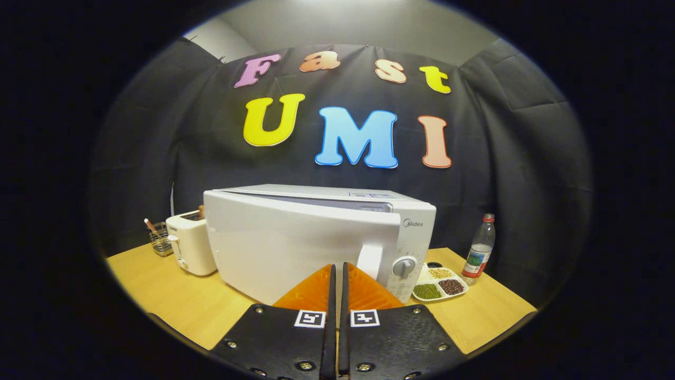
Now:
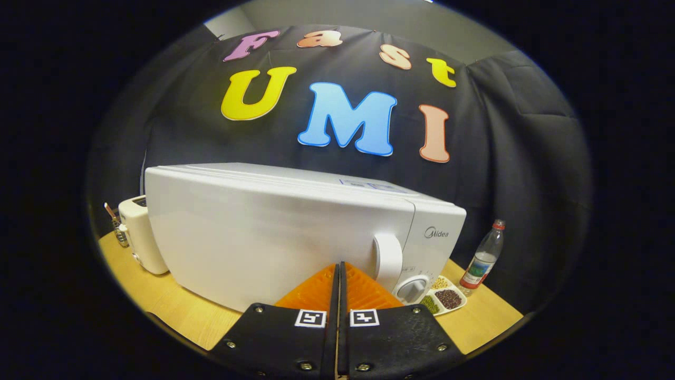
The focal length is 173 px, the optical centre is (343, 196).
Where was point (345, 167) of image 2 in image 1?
[357, 181]
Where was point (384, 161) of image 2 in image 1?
[391, 173]
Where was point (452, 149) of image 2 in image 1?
[453, 154]
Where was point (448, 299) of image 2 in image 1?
[450, 287]
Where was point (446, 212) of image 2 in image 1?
[421, 211]
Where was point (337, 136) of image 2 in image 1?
[348, 155]
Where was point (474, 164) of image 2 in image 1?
[476, 165]
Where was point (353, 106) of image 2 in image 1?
[359, 127]
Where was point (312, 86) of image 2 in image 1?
[321, 111]
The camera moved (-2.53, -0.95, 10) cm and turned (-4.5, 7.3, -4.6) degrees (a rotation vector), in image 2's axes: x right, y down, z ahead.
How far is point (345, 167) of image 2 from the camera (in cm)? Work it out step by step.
Same point in image 1: (357, 181)
Lens distortion: small
With the camera's turn undone = (357, 181) rotated by (4.5, -7.3, 4.6) degrees = (337, 168)
Parallax in x = 337 - 345 = -8 px, too small to triangulate
Depth ≈ 59.8 cm
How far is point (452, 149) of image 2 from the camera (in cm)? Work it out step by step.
Same point in image 1: (453, 154)
Lens distortion: too large to triangulate
Depth ≈ 64.1 cm
